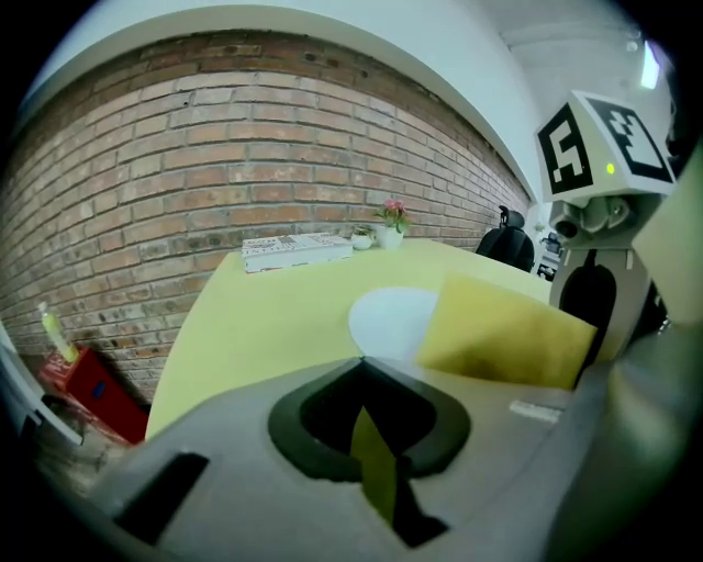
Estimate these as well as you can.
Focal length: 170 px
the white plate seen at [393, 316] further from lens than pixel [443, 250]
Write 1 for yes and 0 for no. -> 0
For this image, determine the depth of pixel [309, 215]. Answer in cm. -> The picture puts pixel [309, 215] at a depth of 48 cm.
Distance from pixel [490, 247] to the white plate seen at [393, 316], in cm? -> The vector from the white plate seen at [393, 316] to pixel [490, 247] has a length of 84 cm.
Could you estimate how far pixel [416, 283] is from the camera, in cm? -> Measured from the camera, pixel [416, 283] is 28 cm away.
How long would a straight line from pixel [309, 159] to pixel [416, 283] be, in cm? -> The distance separating pixel [309, 159] and pixel [416, 283] is roughly 45 cm.
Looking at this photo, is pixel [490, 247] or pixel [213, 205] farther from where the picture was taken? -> Comparing how far pixel [490, 247] and pixel [213, 205] are from the camera, the farther is pixel [490, 247].
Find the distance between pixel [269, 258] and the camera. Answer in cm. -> From the viewpoint of this photo, pixel [269, 258] is 30 cm away.
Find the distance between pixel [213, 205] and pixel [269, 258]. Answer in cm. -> Straight-line distance, pixel [213, 205] to pixel [269, 258]: 27 cm.
